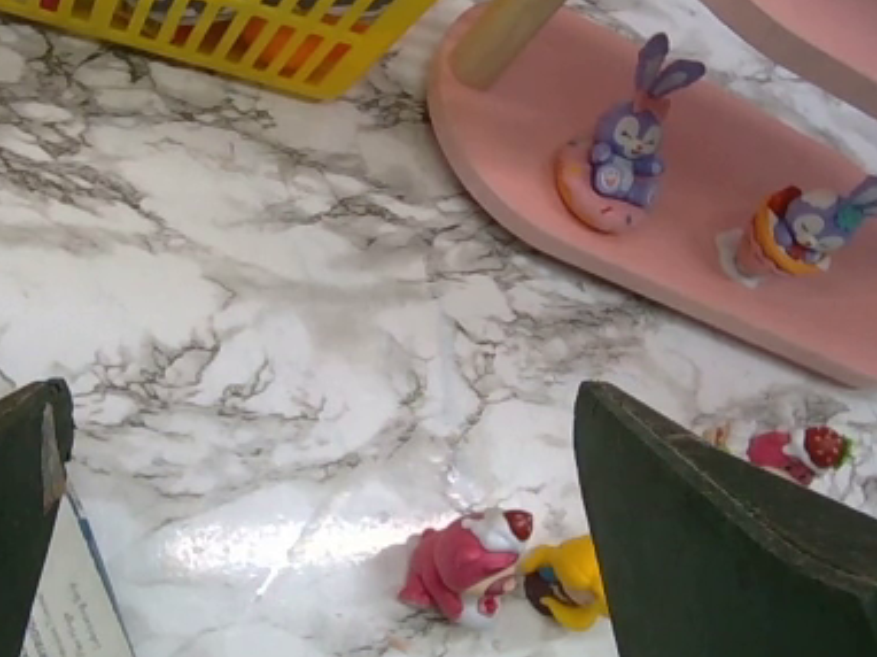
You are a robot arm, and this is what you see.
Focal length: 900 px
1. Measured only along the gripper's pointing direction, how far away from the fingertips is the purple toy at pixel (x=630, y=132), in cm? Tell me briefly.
29.1 cm.
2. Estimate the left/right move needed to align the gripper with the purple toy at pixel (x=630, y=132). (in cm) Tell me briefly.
My estimate is 15.2 cm right.
